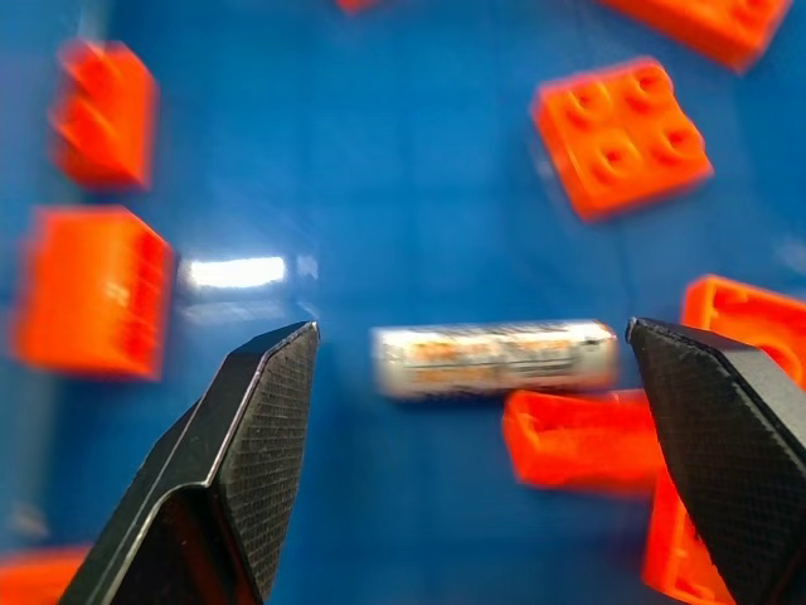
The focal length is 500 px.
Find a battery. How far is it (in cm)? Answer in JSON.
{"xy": [495, 358], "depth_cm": 10.6}
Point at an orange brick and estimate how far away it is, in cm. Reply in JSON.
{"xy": [577, 437], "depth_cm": 10.3}
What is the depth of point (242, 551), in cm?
6.2
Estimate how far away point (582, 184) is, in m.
0.123
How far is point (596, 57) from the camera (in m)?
0.141
